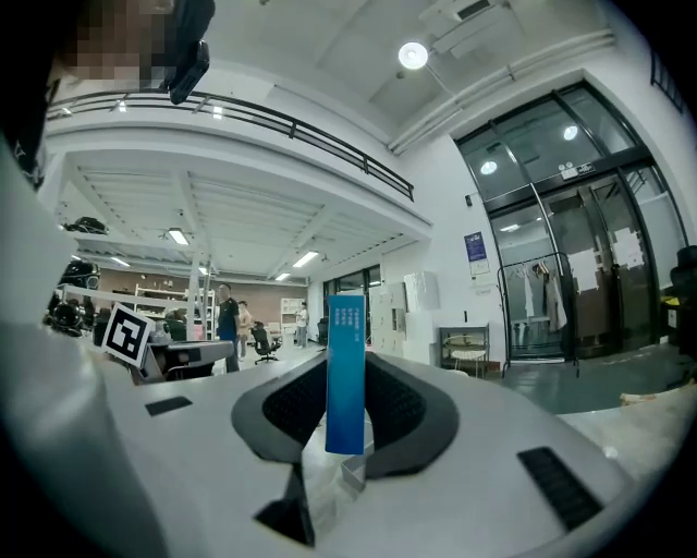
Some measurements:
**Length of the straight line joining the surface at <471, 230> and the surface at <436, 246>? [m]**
They're about 0.67 m apart.

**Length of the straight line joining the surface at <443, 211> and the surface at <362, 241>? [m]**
They're about 1.77 m apart.

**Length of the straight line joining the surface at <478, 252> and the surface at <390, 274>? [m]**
They're about 1.84 m apart.

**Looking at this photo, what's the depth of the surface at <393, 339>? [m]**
I'd say 2.85 m.

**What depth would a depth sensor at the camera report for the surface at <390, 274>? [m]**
Roughly 3.61 m from the viewpoint.

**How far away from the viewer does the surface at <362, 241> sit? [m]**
Its depth is about 3.61 m.

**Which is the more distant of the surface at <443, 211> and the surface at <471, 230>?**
The surface at <443, 211> is the more distant one.

